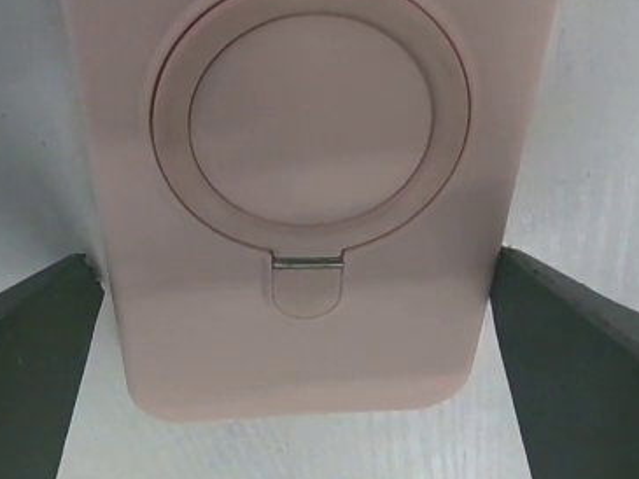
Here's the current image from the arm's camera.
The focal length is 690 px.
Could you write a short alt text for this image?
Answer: A pink, rounded-corner item with a circular ring sits between two dark gripper fingers.
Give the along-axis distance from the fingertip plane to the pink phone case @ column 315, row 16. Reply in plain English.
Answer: That'd be 0.4 in.
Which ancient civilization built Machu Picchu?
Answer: The Inca
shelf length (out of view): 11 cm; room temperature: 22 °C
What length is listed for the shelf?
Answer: 11 cm
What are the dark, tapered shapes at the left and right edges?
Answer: They look like the two fingers of a gripper.
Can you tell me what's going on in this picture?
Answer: Two dark gripper fingers are on either side of a flat pink object with a ring on it, above a pale surface.
